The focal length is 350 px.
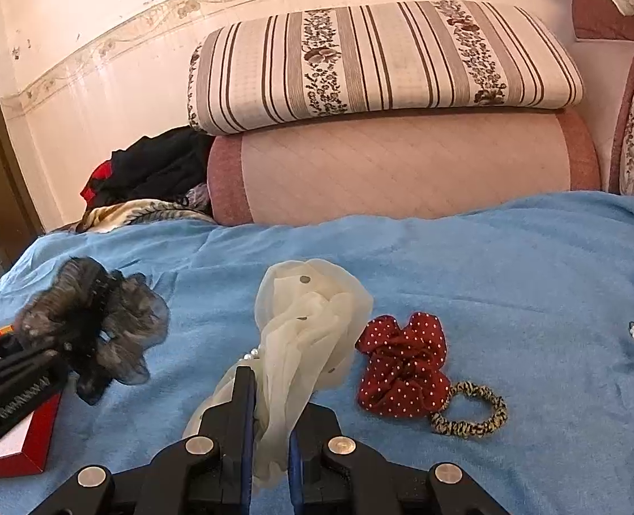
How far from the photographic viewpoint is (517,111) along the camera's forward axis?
0.51 metres

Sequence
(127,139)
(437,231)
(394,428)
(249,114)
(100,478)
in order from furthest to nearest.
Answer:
(127,139), (249,114), (437,231), (394,428), (100,478)

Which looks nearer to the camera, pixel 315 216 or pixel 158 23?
pixel 315 216

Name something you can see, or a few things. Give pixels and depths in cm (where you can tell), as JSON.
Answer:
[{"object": "leopard hair tie", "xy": [470, 411]}, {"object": "blue cover", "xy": [524, 264], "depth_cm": 37.4}, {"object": "red dotted scrunchie", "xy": [405, 363], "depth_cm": 24.9}, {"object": "cream dotted scrunchie", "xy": [303, 326], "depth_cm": 12.1}]

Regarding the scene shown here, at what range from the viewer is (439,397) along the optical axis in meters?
0.22

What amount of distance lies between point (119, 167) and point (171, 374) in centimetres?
71.1

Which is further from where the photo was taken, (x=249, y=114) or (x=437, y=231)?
(x=249, y=114)

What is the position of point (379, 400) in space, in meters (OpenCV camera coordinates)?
(0.048, 0.102, 0.237)

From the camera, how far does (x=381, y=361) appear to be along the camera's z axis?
0.818 ft

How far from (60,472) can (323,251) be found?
403 mm

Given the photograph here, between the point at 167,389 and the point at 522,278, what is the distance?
0.39 metres

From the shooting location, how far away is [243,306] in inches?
15.08

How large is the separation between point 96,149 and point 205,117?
64.2 centimetres

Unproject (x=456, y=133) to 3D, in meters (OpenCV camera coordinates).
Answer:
(0.243, -0.213, 0.537)

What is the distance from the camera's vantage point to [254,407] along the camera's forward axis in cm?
9.2

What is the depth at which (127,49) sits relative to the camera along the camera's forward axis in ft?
2.53

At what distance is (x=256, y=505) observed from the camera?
18.0 cm

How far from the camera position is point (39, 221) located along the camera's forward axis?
100.2 centimetres
